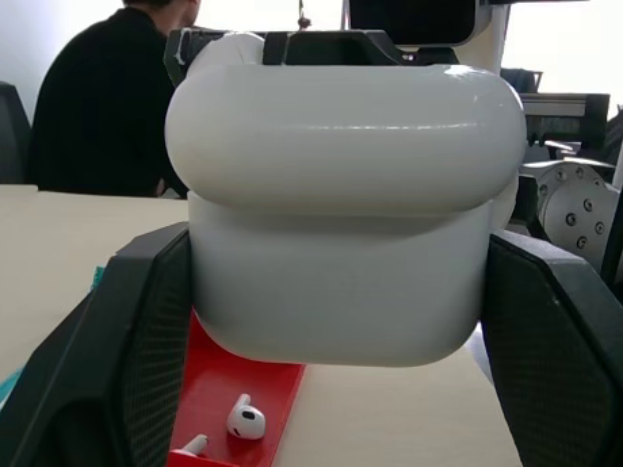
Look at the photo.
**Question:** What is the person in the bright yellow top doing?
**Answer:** The person's top is black, not yellow; they're facing away from the camera.

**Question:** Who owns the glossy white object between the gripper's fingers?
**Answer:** The photo can't show who owns it.

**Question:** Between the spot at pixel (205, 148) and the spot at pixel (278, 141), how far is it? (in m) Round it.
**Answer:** 0.01

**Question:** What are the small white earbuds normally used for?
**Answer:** They are normally used for listening to audio.

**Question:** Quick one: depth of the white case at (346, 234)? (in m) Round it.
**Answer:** 0.08

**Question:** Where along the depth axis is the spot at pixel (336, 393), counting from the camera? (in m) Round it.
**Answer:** 0.32

